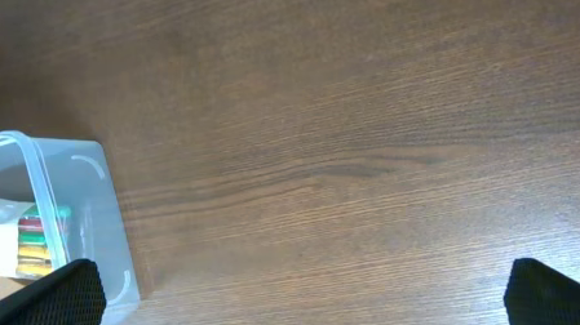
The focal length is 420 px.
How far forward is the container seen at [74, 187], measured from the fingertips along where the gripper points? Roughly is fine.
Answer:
21 centimeters
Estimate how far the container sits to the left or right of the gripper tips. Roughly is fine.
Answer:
18 centimeters left
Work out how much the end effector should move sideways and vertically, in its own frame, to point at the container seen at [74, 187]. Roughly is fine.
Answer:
18 centimeters left, 11 centimeters down
